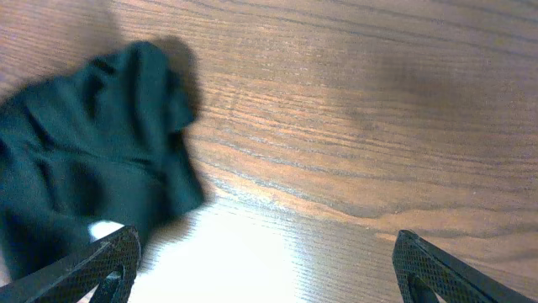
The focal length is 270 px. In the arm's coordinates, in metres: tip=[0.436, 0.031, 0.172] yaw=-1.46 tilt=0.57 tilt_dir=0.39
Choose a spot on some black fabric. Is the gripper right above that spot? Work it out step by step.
Black fabric: pixel (96, 167)
Spot straight below the gripper: (299, 206)
Error right in the picture ≈ -0.228 m
Error up in the picture ≈ 0.039 m
Picture right, in the arm's axes = (cos(yaw), sin(yaw)) = (cos(-1.46), sin(-1.46)) = (0.111, -0.994)
Picture up, in the arm's axes = (-sin(yaw), cos(yaw)) = (0.994, 0.111)
Move = error right · picture right + error up · picture up = -0.228 · (0.111, -0.994) + 0.039 · (0.994, 0.111) = (0.013, 0.231) m
Target = tip + move = (0.436, 0.031) + (0.013, 0.231) = (0.449, 0.262) m
Distance to move = √(0.013² + 0.231²) = 0.231 m
Lined up (within 0.02 m)? 0.231 ≥ 0.02, so no
